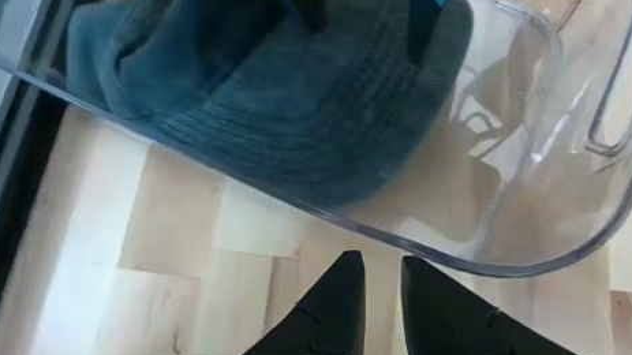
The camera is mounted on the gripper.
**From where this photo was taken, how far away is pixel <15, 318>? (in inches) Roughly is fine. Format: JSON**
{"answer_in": 8}

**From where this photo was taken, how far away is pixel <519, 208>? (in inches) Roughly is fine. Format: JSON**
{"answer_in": 8}

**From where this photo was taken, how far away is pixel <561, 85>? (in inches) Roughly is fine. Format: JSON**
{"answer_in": 8}

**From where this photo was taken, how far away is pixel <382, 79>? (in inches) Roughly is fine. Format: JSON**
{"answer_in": 7}

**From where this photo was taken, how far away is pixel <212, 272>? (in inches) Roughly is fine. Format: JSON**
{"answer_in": 8}

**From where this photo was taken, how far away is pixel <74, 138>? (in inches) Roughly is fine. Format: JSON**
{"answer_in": 9}

